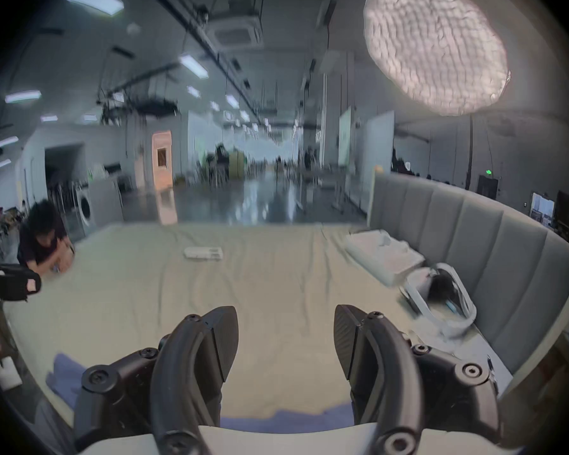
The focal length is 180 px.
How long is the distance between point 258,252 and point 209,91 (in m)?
7.82

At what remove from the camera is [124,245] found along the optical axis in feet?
2.33

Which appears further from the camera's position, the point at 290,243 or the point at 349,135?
the point at 349,135

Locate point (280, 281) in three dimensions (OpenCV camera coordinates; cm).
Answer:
(-1.2, 17.5, 56.9)

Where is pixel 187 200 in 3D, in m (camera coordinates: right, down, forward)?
(-2.411, -0.680, 4.078)

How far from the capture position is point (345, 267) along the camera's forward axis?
0.65 metres

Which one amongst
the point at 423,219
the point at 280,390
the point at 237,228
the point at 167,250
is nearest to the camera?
the point at 280,390

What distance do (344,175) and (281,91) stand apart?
5.29 meters

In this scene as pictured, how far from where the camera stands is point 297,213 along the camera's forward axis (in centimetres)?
315.4

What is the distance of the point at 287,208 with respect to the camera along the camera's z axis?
343.4 cm

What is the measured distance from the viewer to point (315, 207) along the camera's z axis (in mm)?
3600

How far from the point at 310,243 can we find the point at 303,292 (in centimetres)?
35.3

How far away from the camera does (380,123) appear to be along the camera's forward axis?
2.43 metres

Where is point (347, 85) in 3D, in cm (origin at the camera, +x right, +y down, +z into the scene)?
(213.4, -486.3, 469.3)

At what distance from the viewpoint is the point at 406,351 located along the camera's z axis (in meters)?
0.05

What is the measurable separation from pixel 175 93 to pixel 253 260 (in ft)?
26.61

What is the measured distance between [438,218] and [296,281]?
0.57m

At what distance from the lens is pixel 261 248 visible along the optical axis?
2.562 ft

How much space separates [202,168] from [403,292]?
7.15 m

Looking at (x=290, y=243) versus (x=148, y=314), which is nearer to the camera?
(x=148, y=314)

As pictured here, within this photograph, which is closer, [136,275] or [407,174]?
[136,275]

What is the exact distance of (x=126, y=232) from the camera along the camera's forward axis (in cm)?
87.3

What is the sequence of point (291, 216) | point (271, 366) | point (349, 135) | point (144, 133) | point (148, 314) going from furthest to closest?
point (144, 133) > point (349, 135) > point (291, 216) > point (148, 314) > point (271, 366)
